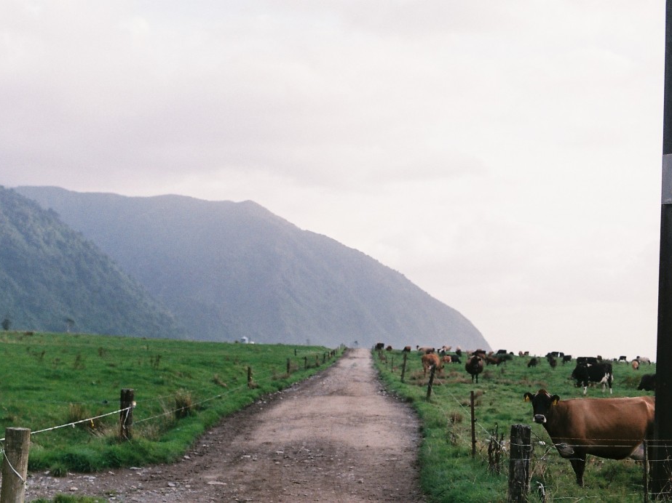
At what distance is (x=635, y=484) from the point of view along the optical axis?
554 inches

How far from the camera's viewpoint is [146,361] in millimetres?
40586

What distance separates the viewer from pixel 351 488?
43.3ft

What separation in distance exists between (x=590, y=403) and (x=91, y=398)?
56.1 ft

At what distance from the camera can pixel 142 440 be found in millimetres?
15789

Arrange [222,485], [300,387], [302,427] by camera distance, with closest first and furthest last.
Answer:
[222,485]
[302,427]
[300,387]

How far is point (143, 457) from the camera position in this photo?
49.1 feet

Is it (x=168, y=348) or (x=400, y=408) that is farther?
(x=168, y=348)

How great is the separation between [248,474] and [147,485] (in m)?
2.15

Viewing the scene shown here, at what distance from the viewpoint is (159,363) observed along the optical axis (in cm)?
3898

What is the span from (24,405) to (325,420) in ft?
30.0

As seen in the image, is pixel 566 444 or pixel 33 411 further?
pixel 33 411

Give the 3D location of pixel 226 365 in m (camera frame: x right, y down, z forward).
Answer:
(-6.89, 7.19, 42.88)

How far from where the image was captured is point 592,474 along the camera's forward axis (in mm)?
15005

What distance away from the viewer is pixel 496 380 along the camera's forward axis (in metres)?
42.4

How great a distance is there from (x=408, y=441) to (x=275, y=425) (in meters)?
4.47

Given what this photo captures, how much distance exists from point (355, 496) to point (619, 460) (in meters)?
7.24

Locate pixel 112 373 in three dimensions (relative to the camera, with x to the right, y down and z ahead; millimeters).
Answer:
(-10361, 5655, 31560)

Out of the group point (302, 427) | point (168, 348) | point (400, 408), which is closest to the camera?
point (302, 427)

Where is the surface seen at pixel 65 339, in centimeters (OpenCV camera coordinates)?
(-2889, 946, 7286)

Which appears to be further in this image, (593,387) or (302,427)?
(593,387)

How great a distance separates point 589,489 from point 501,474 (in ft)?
5.81

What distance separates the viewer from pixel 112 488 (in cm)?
1262
